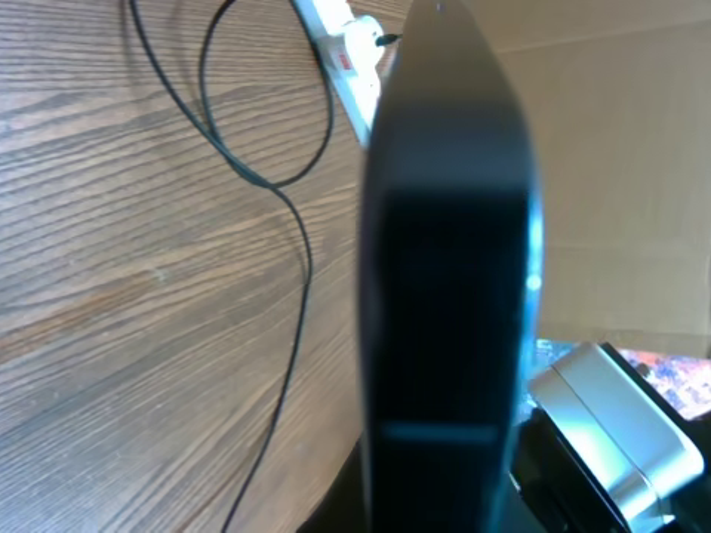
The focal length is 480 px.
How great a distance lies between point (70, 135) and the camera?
1.107ft

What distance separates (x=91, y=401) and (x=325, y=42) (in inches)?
15.77

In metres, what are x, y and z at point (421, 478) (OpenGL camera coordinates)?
(0.007, -0.022, -0.048)

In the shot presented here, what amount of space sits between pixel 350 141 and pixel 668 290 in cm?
69.0

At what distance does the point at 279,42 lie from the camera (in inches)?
19.24

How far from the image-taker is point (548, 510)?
0.16 m

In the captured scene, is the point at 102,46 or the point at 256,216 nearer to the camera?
the point at 102,46

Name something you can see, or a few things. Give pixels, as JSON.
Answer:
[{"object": "cable", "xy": [307, 255]}]

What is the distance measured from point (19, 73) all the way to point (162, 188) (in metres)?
0.11

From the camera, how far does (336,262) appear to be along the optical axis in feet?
1.92

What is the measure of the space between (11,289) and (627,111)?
893 mm

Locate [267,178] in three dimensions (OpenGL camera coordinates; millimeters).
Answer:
(-85, 87, -485)

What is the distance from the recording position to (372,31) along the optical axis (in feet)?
1.70

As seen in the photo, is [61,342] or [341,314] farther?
[341,314]

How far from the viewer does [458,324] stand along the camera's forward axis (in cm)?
4.3

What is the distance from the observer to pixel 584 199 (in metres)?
0.89

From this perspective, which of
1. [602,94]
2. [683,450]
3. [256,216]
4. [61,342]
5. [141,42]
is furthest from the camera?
[602,94]

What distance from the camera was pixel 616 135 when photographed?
82.4 cm
